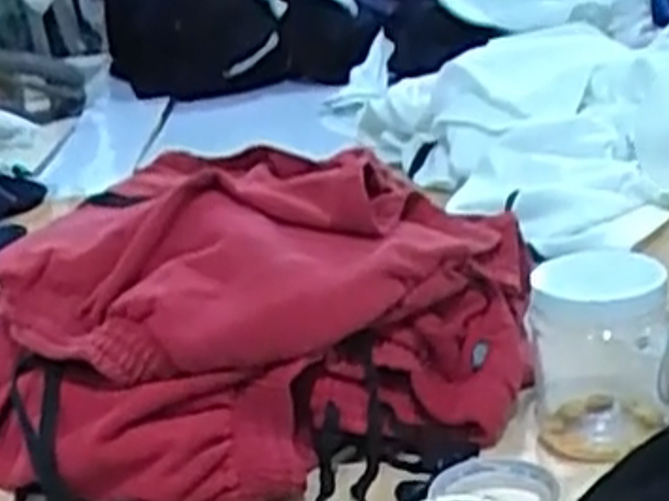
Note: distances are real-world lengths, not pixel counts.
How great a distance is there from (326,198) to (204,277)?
12.5cm

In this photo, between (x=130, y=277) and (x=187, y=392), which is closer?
(x=187, y=392)

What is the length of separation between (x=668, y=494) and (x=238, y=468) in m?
0.275

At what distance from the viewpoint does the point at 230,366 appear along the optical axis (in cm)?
75.7

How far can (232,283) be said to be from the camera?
78.5cm

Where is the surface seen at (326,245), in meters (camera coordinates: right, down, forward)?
(-0.005, -0.003, 0.810)

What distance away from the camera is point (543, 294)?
73.9 centimetres

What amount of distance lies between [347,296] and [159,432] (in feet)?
0.510

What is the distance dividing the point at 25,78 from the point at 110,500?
1.240m

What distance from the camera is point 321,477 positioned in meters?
0.786

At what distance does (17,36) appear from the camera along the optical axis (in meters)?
2.055

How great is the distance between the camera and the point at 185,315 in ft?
2.540

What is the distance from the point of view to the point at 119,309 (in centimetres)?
78.0

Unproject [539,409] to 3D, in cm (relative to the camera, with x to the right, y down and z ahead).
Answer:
(15.1, 11.7, 82.3)

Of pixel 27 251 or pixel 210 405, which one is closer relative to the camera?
pixel 210 405

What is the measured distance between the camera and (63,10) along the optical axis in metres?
2.499

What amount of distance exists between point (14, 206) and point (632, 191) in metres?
0.697

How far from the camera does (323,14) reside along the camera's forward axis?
72.27 inches

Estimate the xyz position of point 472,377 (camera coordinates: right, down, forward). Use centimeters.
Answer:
(10.1, 9.3, 82.2)

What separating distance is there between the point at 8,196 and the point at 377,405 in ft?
2.304
